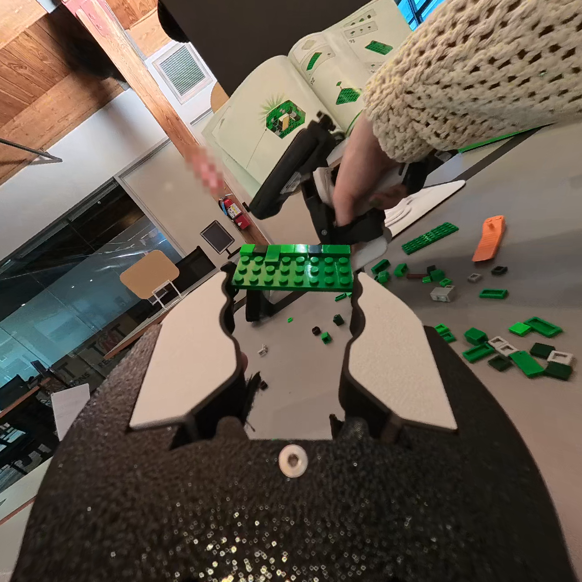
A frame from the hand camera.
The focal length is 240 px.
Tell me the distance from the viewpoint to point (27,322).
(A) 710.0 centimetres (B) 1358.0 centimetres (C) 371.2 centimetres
C

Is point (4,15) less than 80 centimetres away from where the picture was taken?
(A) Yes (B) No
B

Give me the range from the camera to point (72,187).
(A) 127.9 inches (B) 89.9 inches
A

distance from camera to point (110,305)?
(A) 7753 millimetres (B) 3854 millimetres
B

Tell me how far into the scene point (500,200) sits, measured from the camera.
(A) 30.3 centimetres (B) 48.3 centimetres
A

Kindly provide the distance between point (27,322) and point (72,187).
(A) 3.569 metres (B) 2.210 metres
B

